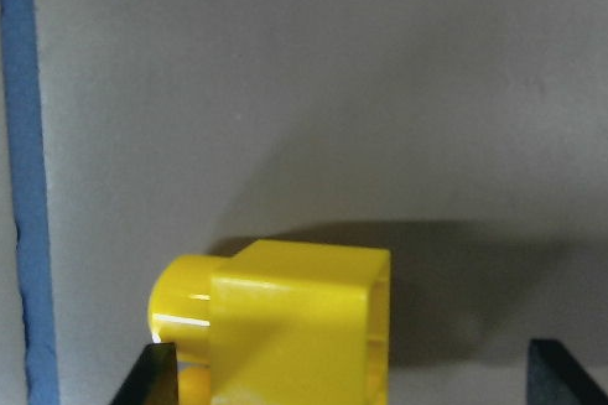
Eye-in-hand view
I need the offset from my fingertips to the yellow brick along my own left/right, up/down and forward/back axes. Measure in cm. Return JSON. Count right and up and forward as positive.
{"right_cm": -1.8, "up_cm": 1.5, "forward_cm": -2.8}

